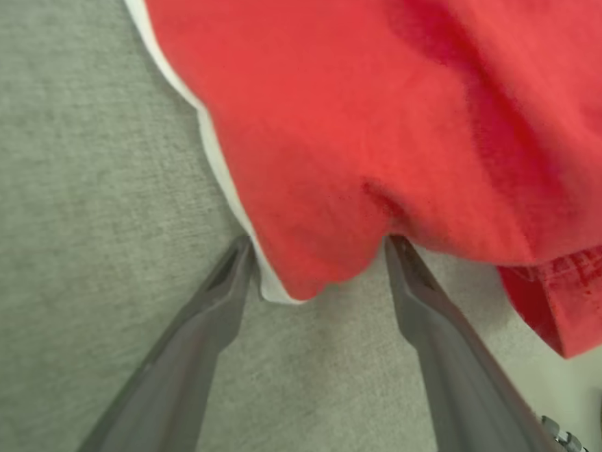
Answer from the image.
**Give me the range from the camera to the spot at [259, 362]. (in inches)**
approx. 4 inches

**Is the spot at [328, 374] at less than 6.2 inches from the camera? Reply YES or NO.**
YES

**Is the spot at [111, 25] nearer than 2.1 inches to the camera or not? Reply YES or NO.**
NO

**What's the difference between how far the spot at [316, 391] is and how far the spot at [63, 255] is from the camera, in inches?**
approx. 1 inch

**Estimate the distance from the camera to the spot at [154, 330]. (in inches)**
approx. 3 inches

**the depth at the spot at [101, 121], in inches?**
approx. 3 inches

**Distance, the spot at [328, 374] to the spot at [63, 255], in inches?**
approx. 3 inches

